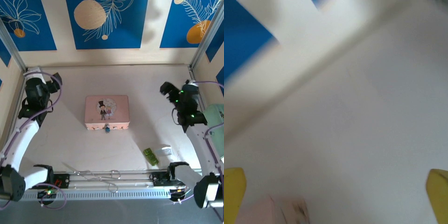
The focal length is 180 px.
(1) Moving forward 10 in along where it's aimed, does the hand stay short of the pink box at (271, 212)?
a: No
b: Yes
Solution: a
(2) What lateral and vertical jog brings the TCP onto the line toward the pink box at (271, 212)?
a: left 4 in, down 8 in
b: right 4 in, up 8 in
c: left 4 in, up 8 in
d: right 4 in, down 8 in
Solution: a
